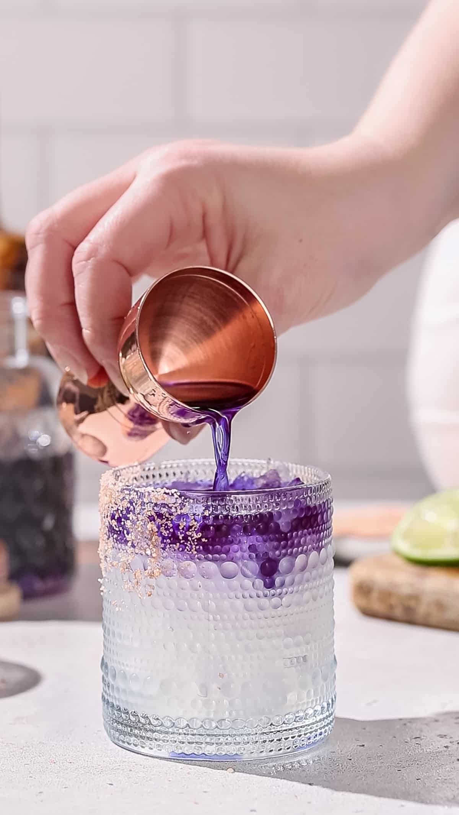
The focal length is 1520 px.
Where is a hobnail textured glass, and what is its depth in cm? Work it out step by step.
Position in the image: (218, 611)
Endpoints: (205, 462), (225, 758)
Size in the image = √((225 - 205)² + (758 - 462)²) = 297 px
Actual size ≈ 10.0 cm
Depth = focal length × actual size / size in the image = 1520 × 10.0 / 297 = 51.2 cm
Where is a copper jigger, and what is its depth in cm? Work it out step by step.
Position in the image: (175, 364)
Endpoints: (77, 446), (257, 296)
Size in the image = √((257 - 77)² + (446 - 296)²) = 234 px
Actual size ≈ 8.6 cm
Depth = focal length × actual size / size in the image = 1520 × 8.6 / 234 = 55.9 cm
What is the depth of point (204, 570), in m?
0.51
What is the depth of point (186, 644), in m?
0.51
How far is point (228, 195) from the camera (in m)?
0.60
